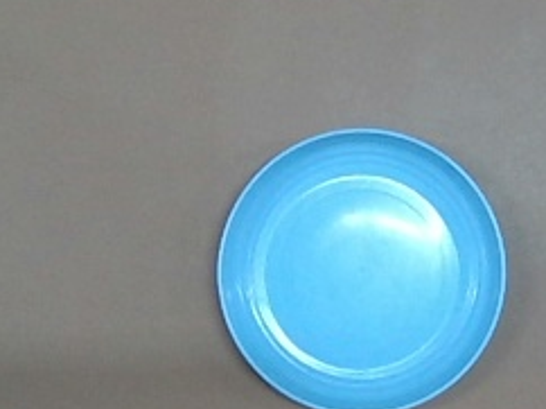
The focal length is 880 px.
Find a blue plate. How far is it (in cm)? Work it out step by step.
Pixel: (364, 263)
Edge pixels: (217, 272), (504, 272)
Size in the image = 504 - 217 = 287 px
Physical size ≈ 19.8 cm
Depth = focal length * physical size / size in the image = 880 * 19.8 / 287 = 60.7 cm
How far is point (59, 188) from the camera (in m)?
0.620
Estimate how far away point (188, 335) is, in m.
0.626
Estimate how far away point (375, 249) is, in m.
0.618
